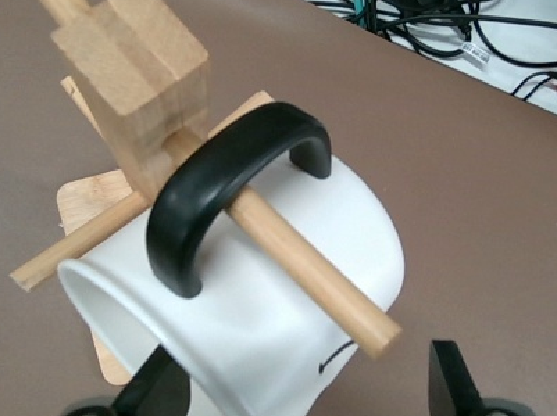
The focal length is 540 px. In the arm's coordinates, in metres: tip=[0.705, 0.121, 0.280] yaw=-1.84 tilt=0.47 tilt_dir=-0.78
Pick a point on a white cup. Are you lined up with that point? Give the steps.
White cup: pixel (256, 344)
Where the gripper would land: (308, 379)
Offset right in the picture: about -0.016 m
Offset up in the picture: about 0.010 m
Picture right, in the arm's axes = (cos(yaw), sin(yaw)) = (cos(-1.84), sin(-1.84)) = (-0.266, -0.964)
Picture up, in the arm's axes = (-sin(yaw), cos(yaw)) = (0.964, -0.266)
Move = offset right * picture right + offset up * picture up = -0.016 * (-0.266, -0.964) + 0.010 * (0.964, -0.266) = (0.014, 0.013) m
Goal = tip + move = (0.705, 0.121) + (0.014, 0.013) = (0.719, 0.134) m
Distance to move = sqrt(0.014^2 + 0.013^2) = 0.019 m
Lined up (within 0.02 m)? 0.019 < 0.02, so yes
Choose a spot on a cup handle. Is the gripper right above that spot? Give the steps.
Cup handle: pixel (277, 128)
Where the gripper would land: (308, 379)
Offset right in the picture: about -0.015 m
Offset up in the picture: about 0.065 m
Picture right, in the arm's axes = (cos(yaw), sin(yaw)) = (cos(-1.84), sin(-1.84)) = (-0.266, -0.964)
Picture up, in the arm's axes = (-sin(yaw), cos(yaw)) = (0.964, -0.266)
Move = offset right * picture right + offset up * picture up = -0.015 * (-0.266, -0.964) + 0.065 * (0.964, -0.266) = (0.067, -0.003) m
Goal = tip + move = (0.705, 0.121) + (0.067, -0.003) = (0.772, 0.118) m
Distance to move = sqrt(0.067^2 + (-0.003)^2) = 0.067 m
Lined up (within 0.02 m)? 0.067 >= 0.02, so no
